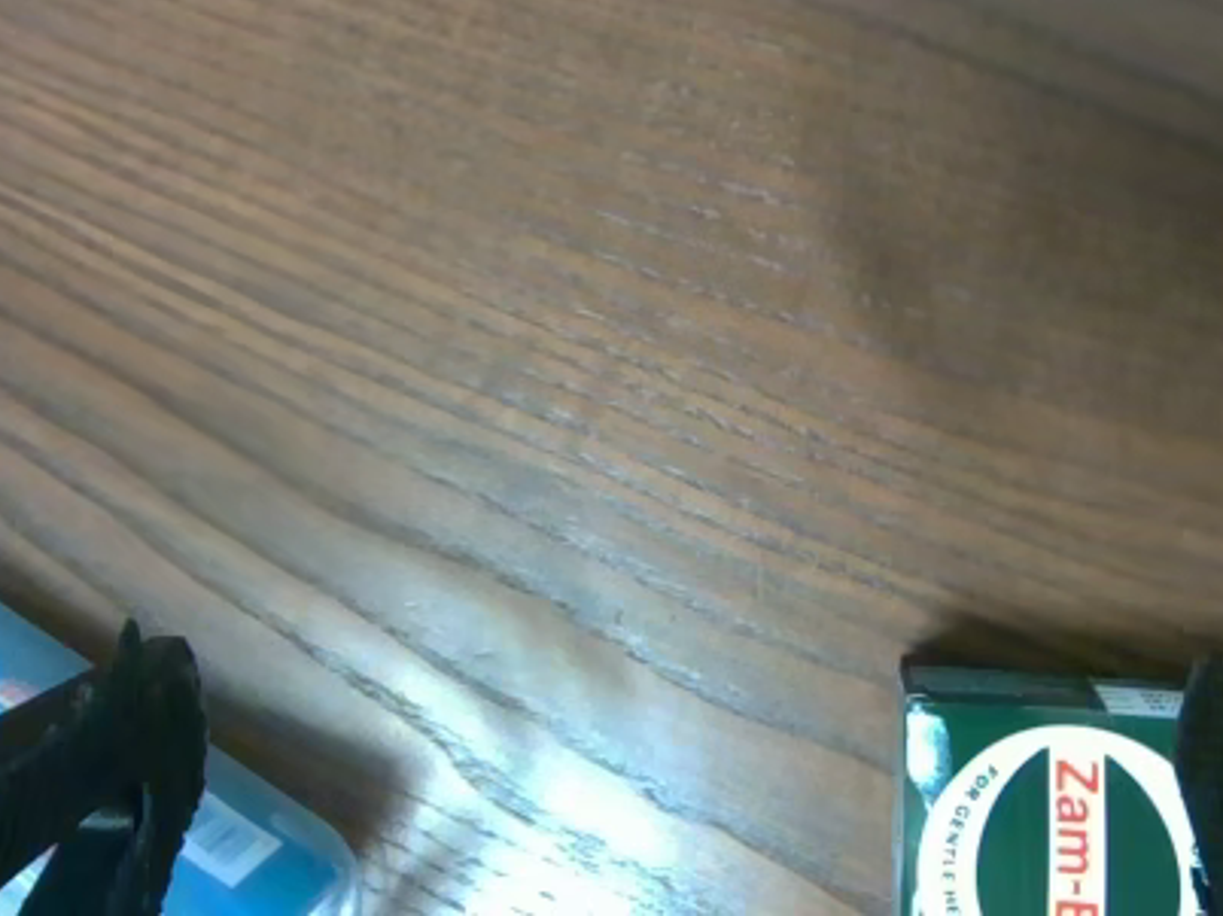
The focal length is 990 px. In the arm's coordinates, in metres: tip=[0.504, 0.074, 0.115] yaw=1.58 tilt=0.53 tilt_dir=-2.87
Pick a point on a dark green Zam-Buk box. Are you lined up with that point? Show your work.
Dark green Zam-Buk box: at (1045, 826)
Going straight down, the gripper lands at: (772, 567)
Gap right in the picture: about 0.052 m
Gap up in the picture: about -0.042 m
Picture right, in the arm's axes = (cos(yaw), sin(yaw)) = (cos(1.58), sin(1.58)) = (-0.009, 1.000)
Picture up, in the arm's axes = (-sin(yaw), cos(yaw)) = (-1.000, -0.009)
Move = gap right * picture right + gap up * picture up = 0.052 * (-0.009, 1.000) + (-0.042) * (-1.000, -0.009) = (0.042, 0.052) m
Goal = tip + move = (0.504, 0.074) + (0.042, 0.052) = (0.546, 0.126) m
Distance to move = sqrt(0.042^2 + 0.052^2) = 0.067 m
Lined up (within 0.02 m)? 0.067 >= 0.02, so no
